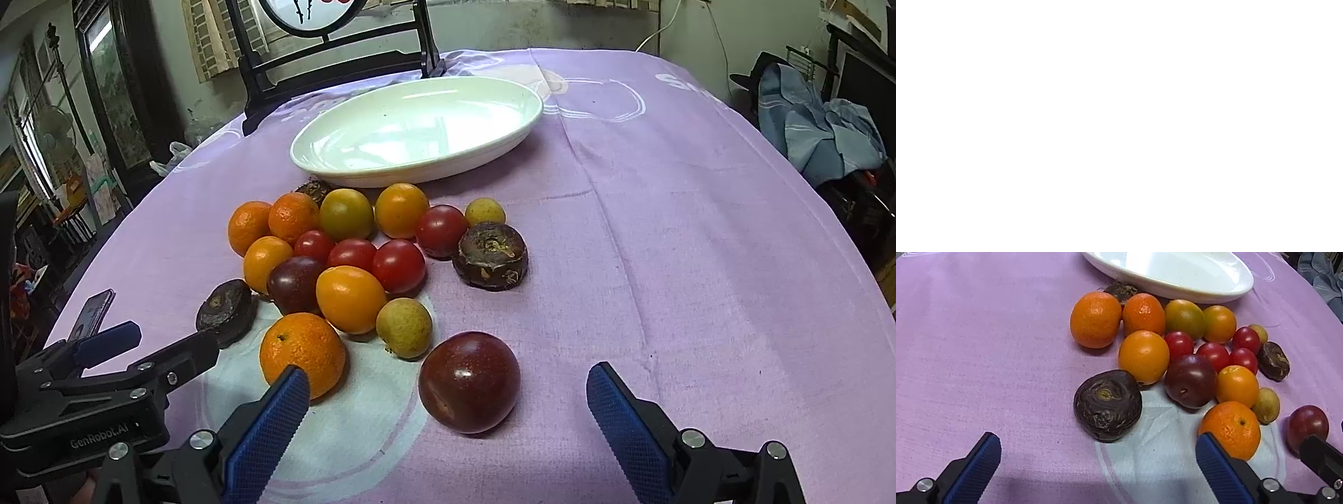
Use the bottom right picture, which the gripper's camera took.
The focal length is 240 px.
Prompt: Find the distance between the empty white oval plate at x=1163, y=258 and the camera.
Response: 320 millimeters from the camera.

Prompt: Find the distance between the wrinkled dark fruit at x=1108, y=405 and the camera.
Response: 142 millimeters from the camera.

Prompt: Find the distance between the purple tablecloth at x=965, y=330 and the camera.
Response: 200 millimeters from the camera.

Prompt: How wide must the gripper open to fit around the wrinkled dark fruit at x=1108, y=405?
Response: Something like 44 millimeters.

